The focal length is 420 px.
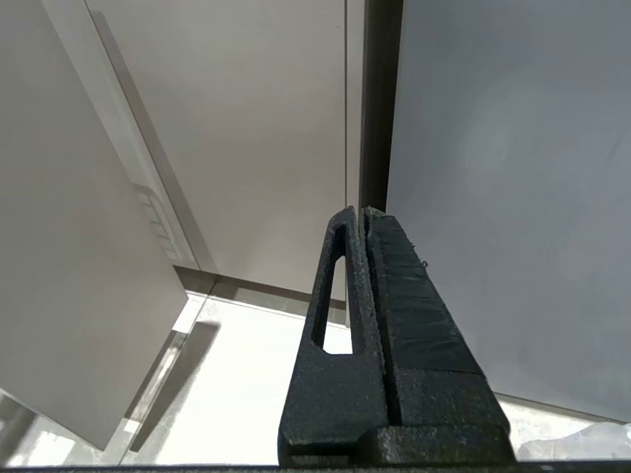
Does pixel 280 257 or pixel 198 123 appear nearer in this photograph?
pixel 198 123

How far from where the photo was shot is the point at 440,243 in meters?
0.493

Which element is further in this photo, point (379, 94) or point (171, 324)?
point (171, 324)

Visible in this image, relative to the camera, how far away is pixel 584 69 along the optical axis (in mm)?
305

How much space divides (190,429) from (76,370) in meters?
0.285

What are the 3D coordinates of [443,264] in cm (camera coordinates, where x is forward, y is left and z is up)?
(51.9, -15.9, -3.5)

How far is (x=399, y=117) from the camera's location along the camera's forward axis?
392 millimetres

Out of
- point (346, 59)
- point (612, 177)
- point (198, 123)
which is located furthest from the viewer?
point (198, 123)

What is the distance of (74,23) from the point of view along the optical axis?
0.513 metres

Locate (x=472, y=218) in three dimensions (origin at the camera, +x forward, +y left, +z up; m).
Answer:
(0.448, -0.170, 0.020)

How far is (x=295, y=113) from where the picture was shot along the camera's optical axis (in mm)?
516

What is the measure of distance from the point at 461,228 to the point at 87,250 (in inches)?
18.78

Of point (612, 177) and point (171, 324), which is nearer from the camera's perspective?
point (612, 177)

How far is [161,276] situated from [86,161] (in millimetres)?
270

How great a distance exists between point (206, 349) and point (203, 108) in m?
0.524

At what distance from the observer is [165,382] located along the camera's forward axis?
844mm

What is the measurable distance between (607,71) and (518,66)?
0.063 m

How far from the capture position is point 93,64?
0.554 m

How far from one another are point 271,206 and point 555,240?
15.65 inches

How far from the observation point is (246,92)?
51.5cm

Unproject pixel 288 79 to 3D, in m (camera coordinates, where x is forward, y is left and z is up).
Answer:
(0.485, 0.032, 0.182)

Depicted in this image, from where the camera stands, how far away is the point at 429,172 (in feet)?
1.394

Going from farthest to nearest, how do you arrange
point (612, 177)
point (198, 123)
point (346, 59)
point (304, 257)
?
1. point (304, 257)
2. point (198, 123)
3. point (346, 59)
4. point (612, 177)
